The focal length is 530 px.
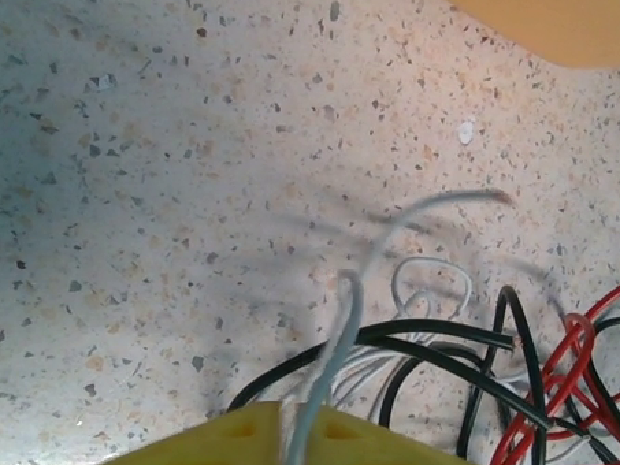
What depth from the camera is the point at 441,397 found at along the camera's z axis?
19.4 cm

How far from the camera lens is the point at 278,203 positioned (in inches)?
5.87

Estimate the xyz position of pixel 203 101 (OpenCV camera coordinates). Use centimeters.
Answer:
(-2.7, -3.3, 13.4)

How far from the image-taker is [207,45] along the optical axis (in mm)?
133

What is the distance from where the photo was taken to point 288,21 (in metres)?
0.144

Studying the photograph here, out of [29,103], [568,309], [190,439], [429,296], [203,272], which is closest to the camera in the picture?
[190,439]

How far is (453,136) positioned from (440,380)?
8.6cm

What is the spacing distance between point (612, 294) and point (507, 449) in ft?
0.282

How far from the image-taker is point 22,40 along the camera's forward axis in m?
0.111

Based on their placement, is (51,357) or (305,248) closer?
(51,357)

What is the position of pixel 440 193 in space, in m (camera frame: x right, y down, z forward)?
(0.044, -0.013, 0.182)

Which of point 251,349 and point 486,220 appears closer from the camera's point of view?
point 251,349

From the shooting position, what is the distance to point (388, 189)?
17.0cm

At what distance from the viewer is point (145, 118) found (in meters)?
0.127

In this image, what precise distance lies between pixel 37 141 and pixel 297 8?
7.6 centimetres

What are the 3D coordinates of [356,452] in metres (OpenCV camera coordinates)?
(0.006, 0.030, 0.072)

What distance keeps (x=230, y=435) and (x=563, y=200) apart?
18.6 centimetres

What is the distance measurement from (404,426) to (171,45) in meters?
0.143

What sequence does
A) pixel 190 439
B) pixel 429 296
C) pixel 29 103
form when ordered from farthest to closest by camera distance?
pixel 429 296 → pixel 29 103 → pixel 190 439

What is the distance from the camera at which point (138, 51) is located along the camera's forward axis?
12.4 centimetres

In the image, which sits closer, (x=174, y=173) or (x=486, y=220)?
(x=174, y=173)

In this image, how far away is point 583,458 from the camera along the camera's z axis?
0.250m

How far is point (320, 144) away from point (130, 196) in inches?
2.22
